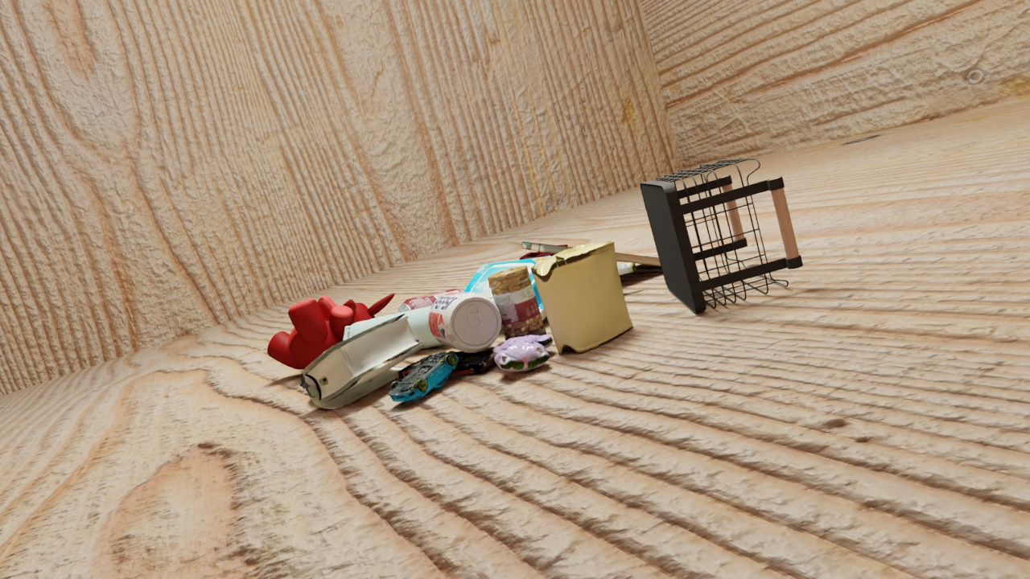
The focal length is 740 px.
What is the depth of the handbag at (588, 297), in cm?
91.4
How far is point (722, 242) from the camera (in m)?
0.901
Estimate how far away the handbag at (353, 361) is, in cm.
102.7
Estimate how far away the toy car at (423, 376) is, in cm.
90.5
